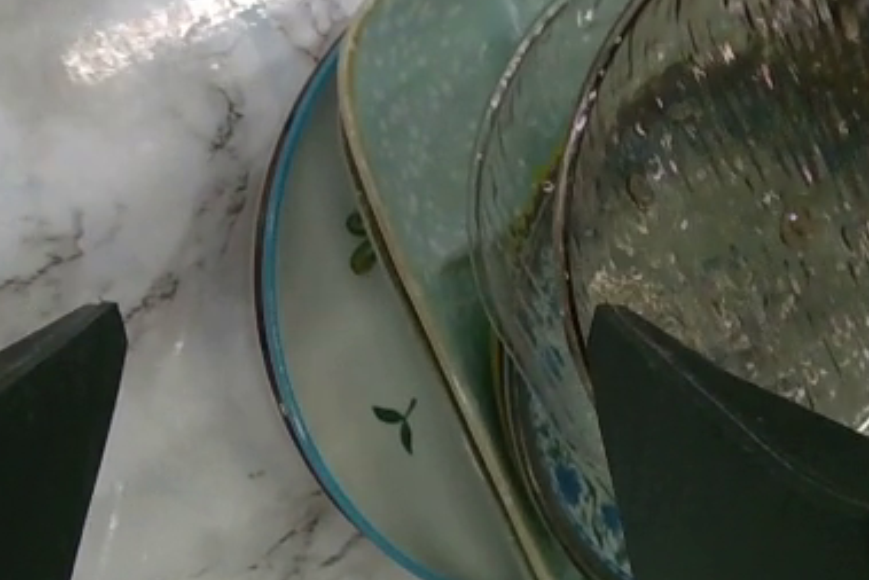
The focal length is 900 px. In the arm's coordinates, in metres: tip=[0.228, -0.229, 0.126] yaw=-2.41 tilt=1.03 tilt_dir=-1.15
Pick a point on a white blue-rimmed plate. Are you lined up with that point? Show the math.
White blue-rimmed plate: pixel (372, 420)
Spot straight below the gripper: (187, 310)
Gap right in the picture: about 0.049 m
Gap up in the picture: about -0.031 m
Picture right, in the arm's axes = (cos(yaw), sin(yaw)) = (cos(-2.41), sin(-2.41)) = (-0.744, -0.668)
Picture up, in the arm's axes = (-sin(yaw), cos(yaw)) = (0.668, -0.744)
Move = gap right * picture right + gap up * picture up = 0.049 * (-0.744, -0.668) + (-0.031) * (0.668, -0.744) = (-0.057, -0.010) m
Target = tip + move = (0.228, -0.229) + (-0.057, -0.010) = (0.171, -0.239) m
Length of the move = sqrt((-0.057)^2 + (-0.010)^2) = 0.058 m
Lined up (within 0.02 m)? 0.058 >= 0.02, so no
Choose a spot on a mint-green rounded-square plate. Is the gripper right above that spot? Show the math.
Mint-green rounded-square plate: pixel (434, 40)
Spot straight below the gripper: (187, 310)
Gap right in the picture: about 0.050 m
Gap up in the picture: about 0.069 m
Picture right, in the arm's axes = (cos(yaw), sin(yaw)) = (cos(-2.41), sin(-2.41)) = (-0.744, -0.668)
Picture up, in the arm's axes = (-sin(yaw), cos(yaw)) = (0.668, -0.744)
Move = gap right * picture right + gap up * picture up = 0.050 * (-0.744, -0.668) + 0.069 * (0.668, -0.744) = (0.009, -0.085) m
Target = tip + move = (0.228, -0.229) + (0.009, -0.085) = (0.237, -0.314) m
Length of the move = sqrt(0.009^2 + (-0.085)^2) = 0.085 m
Lined up (within 0.02 m)? 0.085 >= 0.02, so no
